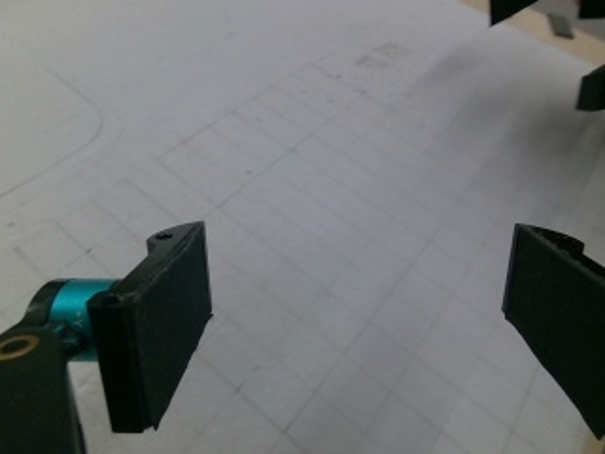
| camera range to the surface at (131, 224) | 8.0 in. |
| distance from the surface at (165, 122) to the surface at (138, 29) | 4.0 in. |
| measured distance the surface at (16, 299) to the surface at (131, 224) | 2.2 in. |
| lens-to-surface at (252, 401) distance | 6.4 in. |
